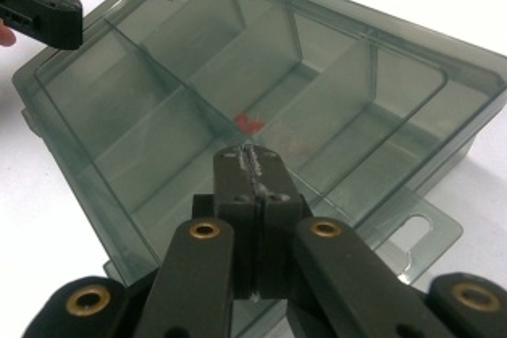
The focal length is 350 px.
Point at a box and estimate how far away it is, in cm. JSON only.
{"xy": [289, 71], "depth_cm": 19.2}
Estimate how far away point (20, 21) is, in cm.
18.3
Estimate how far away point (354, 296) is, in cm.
5.5
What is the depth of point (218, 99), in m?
0.174
